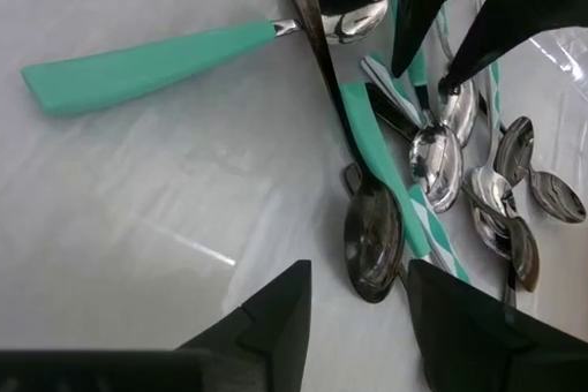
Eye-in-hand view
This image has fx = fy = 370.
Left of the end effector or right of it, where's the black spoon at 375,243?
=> Should be right.
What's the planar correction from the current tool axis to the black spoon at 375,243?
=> It's 1.7 centimeters right and 3.0 centimeters down.
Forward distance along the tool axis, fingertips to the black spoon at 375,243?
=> Approx. 8.0 centimeters.
